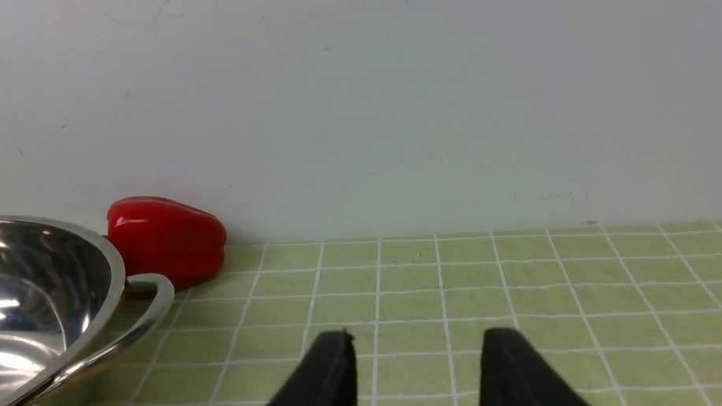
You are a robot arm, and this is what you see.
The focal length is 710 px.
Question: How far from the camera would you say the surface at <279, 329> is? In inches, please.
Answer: 18.6

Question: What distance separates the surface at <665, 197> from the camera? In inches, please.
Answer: 21.8

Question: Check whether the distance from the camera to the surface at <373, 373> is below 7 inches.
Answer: no

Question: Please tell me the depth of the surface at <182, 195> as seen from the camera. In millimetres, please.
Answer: 573

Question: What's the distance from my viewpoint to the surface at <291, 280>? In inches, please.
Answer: 20.9

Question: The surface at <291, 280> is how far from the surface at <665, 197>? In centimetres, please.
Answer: 29.7

